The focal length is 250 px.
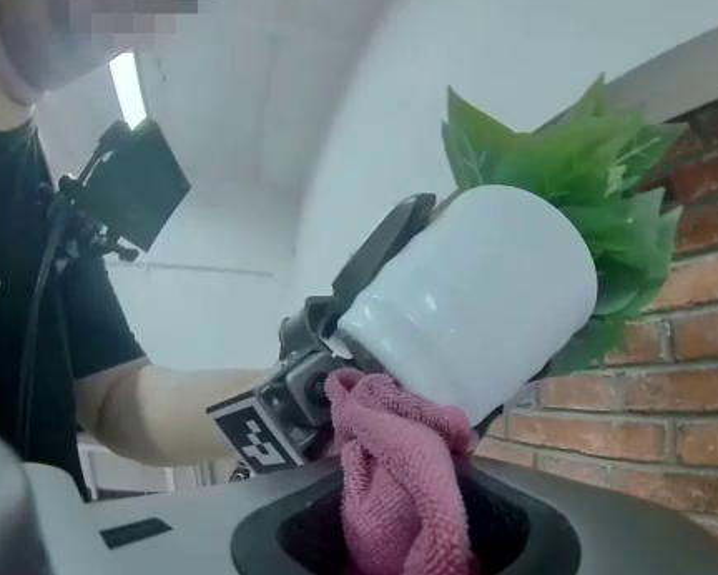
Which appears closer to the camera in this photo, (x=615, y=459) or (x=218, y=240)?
(x=615, y=459)

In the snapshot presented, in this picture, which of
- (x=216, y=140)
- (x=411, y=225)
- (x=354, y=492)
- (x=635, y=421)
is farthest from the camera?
(x=216, y=140)

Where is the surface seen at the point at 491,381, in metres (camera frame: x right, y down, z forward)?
(0.051, 0.036, 0.084)

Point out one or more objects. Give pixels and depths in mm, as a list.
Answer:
- nubbly pink cloth (393, 492): 62 mm

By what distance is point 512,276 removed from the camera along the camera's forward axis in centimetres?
8.6

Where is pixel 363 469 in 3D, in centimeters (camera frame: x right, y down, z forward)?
(-0.1, 6.1, 7.2)

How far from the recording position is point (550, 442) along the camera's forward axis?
0.247m

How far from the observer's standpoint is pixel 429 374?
81 mm

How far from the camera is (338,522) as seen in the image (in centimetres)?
6.3

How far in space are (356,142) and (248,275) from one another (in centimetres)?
199.5

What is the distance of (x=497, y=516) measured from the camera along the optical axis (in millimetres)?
47

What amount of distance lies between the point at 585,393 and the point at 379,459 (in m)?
0.329

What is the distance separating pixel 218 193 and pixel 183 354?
5.627ft

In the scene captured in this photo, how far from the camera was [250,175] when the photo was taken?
272.1 cm

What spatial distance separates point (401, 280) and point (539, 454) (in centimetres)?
38.3

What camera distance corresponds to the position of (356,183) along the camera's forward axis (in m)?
0.863

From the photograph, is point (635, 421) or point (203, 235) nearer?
point (635, 421)

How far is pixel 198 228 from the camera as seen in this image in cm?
253.2
